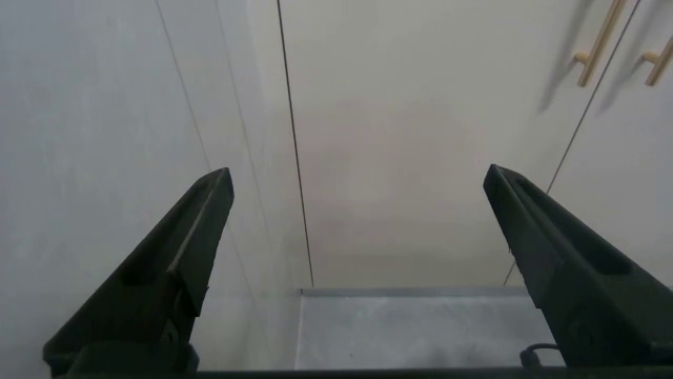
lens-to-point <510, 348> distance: 0.71 metres
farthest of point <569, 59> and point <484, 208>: point <484, 208>
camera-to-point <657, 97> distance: 0.44 metres
